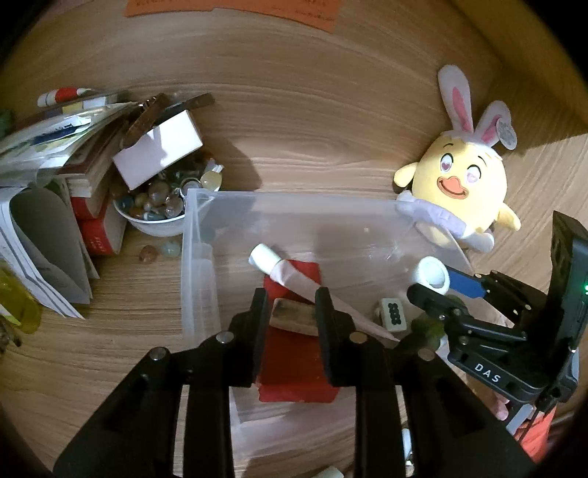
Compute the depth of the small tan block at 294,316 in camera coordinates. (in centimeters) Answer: 15.5 centimeters
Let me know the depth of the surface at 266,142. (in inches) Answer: 9.7 inches
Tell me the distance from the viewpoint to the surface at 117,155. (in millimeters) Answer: 127 millimeters
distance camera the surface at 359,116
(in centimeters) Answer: 24.9 centimeters
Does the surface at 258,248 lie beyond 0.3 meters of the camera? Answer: No
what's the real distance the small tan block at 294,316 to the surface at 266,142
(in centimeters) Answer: 19.3 centimeters
